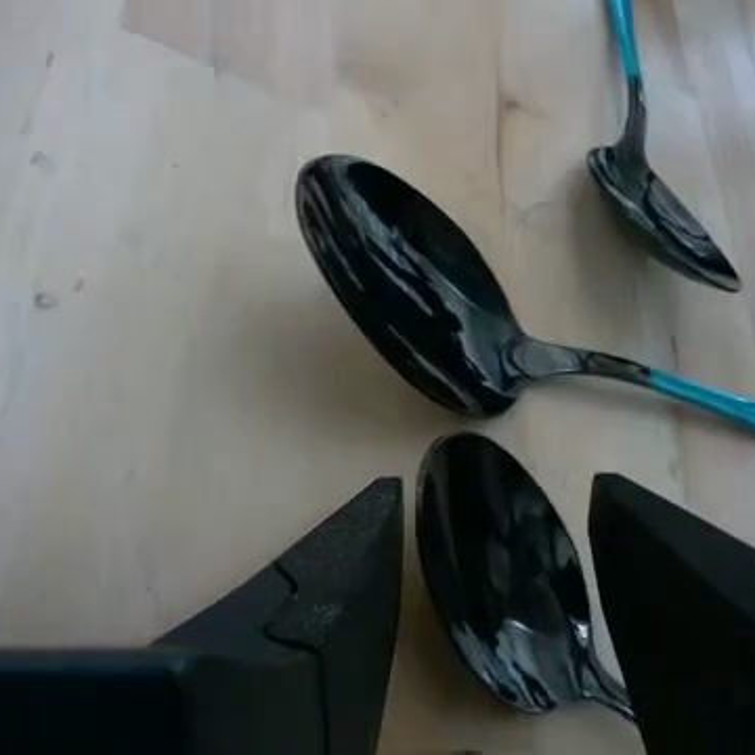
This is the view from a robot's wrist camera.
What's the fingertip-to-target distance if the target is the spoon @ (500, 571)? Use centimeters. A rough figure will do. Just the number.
1
